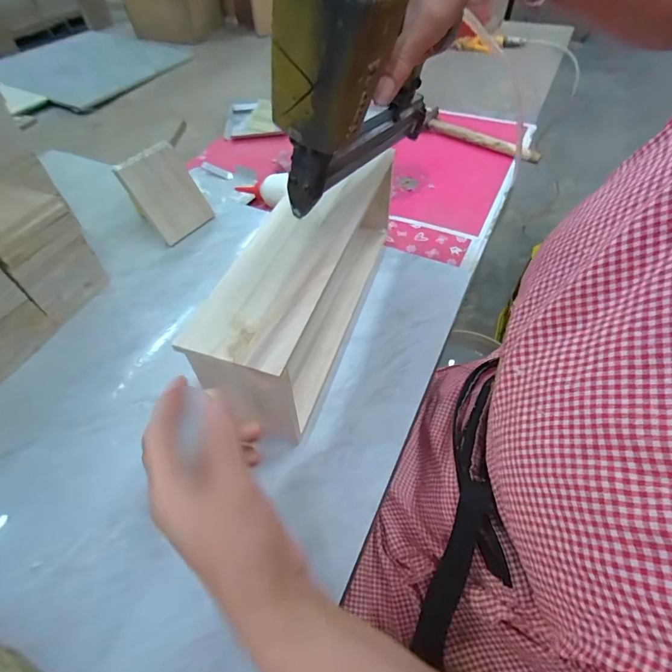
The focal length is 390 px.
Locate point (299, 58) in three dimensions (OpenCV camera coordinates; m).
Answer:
(-0.020, -0.155, 0.218)

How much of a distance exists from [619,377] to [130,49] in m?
1.400

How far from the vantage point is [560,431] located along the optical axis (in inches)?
6.63

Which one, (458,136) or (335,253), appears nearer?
(335,253)

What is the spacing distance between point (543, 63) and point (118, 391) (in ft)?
4.533

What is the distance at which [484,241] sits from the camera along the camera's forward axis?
0.567 meters

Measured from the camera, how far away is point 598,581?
5.55 inches

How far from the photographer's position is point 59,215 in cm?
42.1

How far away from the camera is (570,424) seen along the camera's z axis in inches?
6.51

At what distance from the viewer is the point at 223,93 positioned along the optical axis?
38.34 inches

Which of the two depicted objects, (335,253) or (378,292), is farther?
(378,292)

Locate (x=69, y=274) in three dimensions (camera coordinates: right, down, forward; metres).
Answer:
(-0.312, -0.072, 0.455)

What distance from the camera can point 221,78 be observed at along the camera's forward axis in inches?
40.35

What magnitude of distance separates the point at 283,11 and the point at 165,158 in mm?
399

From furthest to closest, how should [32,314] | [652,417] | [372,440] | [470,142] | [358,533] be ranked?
1. [470,142]
2. [32,314]
3. [372,440]
4. [358,533]
5. [652,417]

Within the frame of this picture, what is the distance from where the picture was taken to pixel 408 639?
12.75 inches

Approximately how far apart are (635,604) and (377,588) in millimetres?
275

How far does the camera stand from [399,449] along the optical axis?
0.369 m

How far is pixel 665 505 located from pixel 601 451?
2.8cm

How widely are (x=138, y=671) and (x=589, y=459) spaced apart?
31.8cm

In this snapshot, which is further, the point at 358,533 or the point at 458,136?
the point at 458,136

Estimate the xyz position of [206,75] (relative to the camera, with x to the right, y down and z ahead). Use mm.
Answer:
(-343, -691, 1035)

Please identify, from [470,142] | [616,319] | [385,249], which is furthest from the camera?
[470,142]
